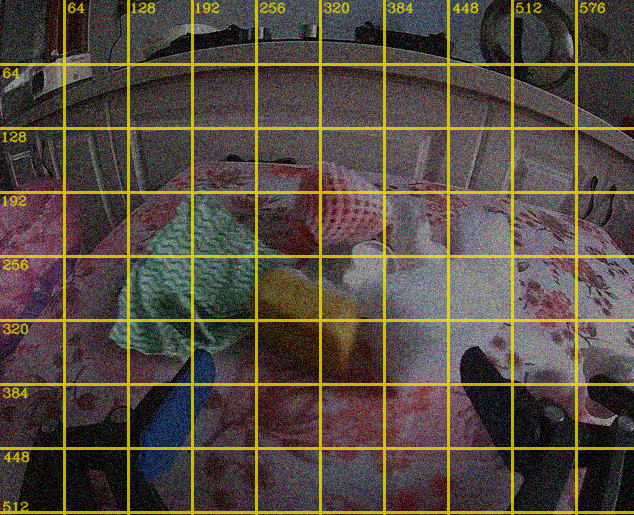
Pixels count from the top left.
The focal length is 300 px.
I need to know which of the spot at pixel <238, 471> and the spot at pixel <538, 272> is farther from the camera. The spot at pixel <538, 272>
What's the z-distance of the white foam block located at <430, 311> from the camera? 142 mm
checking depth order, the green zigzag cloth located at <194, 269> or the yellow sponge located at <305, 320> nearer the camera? The yellow sponge
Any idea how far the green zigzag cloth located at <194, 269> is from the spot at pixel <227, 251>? 27 mm
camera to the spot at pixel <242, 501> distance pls 115 mm
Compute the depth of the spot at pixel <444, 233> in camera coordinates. 324 mm
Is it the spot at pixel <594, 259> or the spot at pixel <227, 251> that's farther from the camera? The spot at pixel <594, 259>
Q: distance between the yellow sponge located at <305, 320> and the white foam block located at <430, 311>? 65 mm
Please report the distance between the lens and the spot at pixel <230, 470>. 129 mm
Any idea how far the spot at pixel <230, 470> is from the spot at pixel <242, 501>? 19 mm
